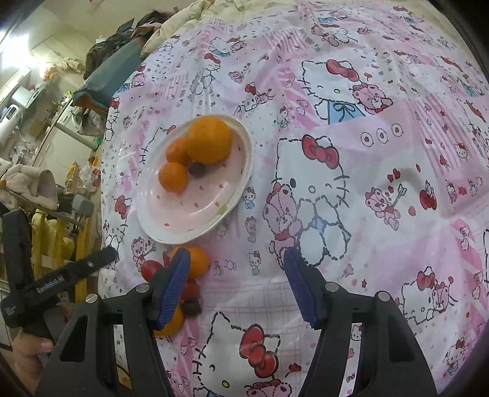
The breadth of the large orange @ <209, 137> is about 60 mm.
